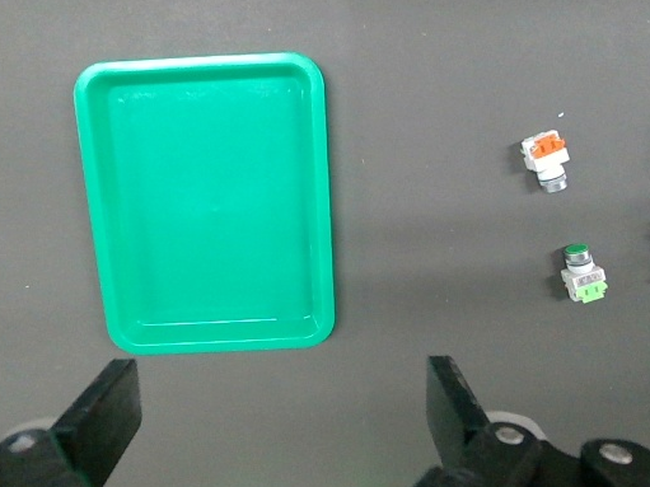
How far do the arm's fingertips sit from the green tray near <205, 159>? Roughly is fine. 42 cm
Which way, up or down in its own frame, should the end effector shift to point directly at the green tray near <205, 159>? up
